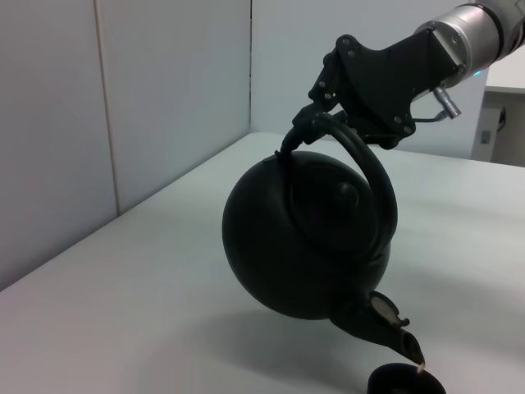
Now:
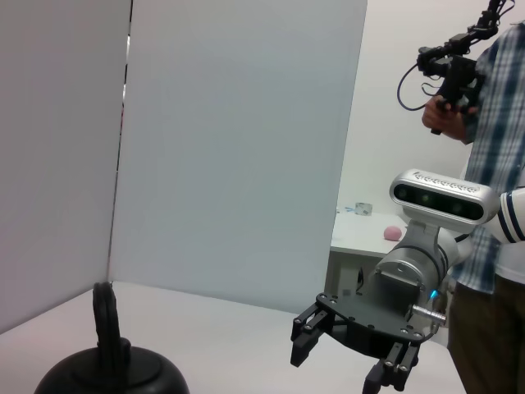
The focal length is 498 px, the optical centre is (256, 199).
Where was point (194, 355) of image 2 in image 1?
hidden
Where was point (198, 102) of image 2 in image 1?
out of view
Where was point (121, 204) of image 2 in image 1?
[258, 54]
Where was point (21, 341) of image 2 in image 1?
[192, 187]
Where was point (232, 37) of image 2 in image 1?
out of view
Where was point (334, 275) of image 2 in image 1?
hidden
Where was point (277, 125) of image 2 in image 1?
out of view
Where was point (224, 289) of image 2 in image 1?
hidden
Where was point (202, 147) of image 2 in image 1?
out of view
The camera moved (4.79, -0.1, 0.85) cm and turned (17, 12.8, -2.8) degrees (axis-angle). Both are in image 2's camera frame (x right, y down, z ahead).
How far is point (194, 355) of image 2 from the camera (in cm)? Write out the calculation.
Match in image 1: hidden, so can't triangulate
Estimated depth ~ 66.3 cm
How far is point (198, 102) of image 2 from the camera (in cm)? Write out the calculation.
Match in image 1: out of view, so can't triangulate
Estimated depth ~ 86.9 cm
